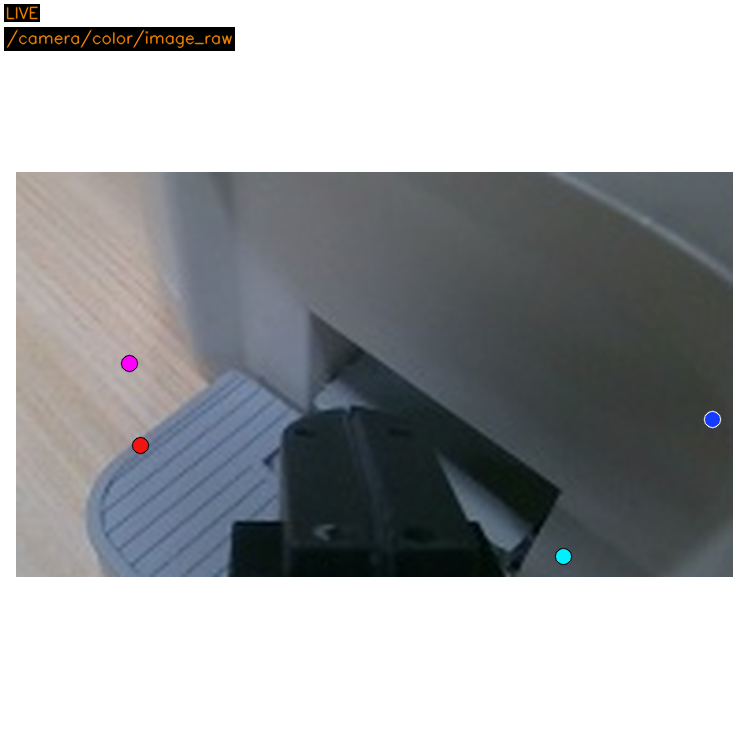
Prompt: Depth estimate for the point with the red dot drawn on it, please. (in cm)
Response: ~12.0 cm

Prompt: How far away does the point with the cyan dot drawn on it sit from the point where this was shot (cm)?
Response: ~8.8 cm

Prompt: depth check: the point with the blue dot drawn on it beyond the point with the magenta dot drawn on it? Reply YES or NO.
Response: NO

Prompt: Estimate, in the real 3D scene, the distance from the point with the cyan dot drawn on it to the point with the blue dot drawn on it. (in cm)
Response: ~2.5 cm

